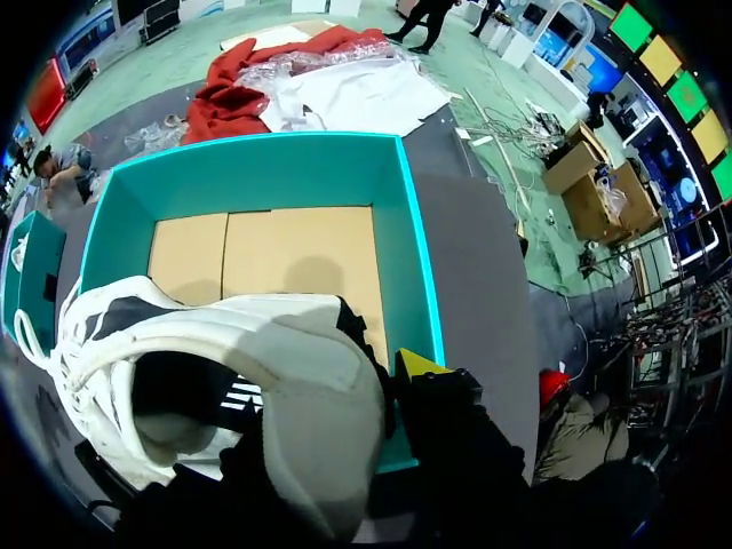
Now determine: the surface at (x=431, y=321) or the surface at (x=470, y=85), which is farther from the camera?
Answer:
The surface at (x=470, y=85).
How far would I have to move to get from the surface at (x=463, y=216) to the surface at (x=469, y=109) in a straight line? No need to be exact.
Answer:
82 inches.
Quick one: depth of the surface at (x=213, y=254)? No need to be exact.
Answer:
11 inches.
